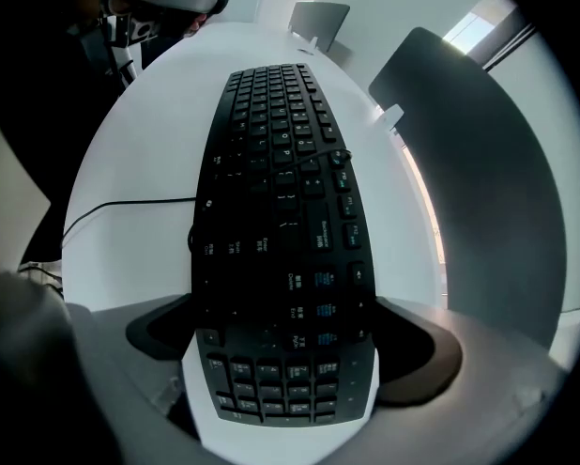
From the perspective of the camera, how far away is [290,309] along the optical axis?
3.52 inches

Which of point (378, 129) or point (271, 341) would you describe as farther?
point (378, 129)

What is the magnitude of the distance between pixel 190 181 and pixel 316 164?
11.7 centimetres

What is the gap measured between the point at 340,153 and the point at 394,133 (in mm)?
287

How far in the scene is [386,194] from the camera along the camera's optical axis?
0.615 ft

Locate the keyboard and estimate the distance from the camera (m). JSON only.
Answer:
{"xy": [277, 198], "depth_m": 0.105}

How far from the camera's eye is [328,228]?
10.3 cm

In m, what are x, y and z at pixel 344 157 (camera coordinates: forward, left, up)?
(0.111, -0.048, 0.065)

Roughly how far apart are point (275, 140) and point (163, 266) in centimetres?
14.5

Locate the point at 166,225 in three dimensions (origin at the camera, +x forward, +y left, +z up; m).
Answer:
(0.098, 0.107, 0.005)

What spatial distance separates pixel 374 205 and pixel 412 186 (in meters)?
0.153

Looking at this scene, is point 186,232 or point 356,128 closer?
point 186,232

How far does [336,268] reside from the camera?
3.83 inches

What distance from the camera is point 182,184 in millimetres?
109

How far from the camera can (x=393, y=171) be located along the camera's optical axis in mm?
213

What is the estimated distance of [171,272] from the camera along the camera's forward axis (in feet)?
0.303

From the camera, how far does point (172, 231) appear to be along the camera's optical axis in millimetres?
99
